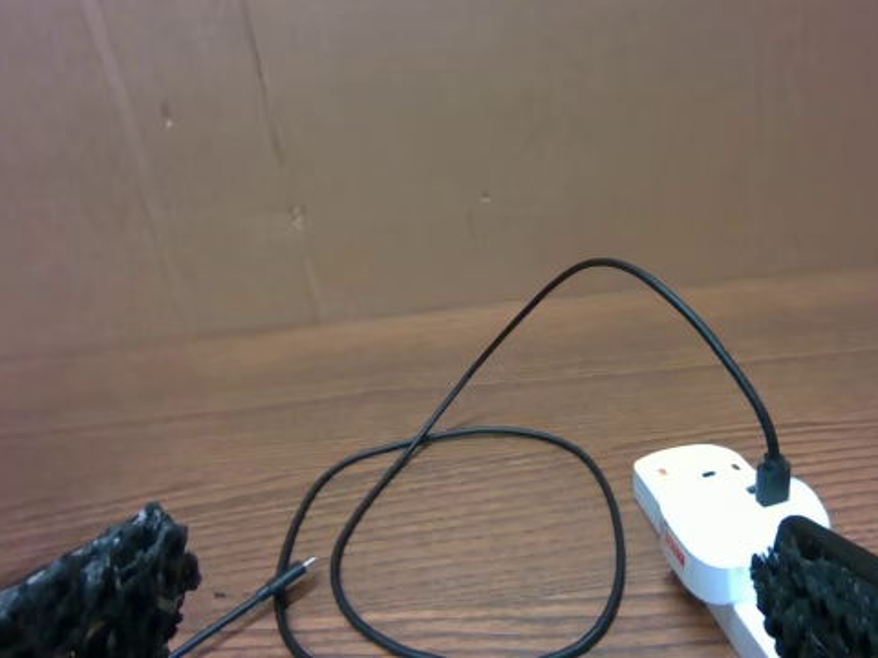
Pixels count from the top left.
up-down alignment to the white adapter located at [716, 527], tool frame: 4.5 inches down.
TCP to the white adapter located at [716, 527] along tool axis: 5.0 inches.
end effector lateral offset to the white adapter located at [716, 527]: 3.9 inches to the right.
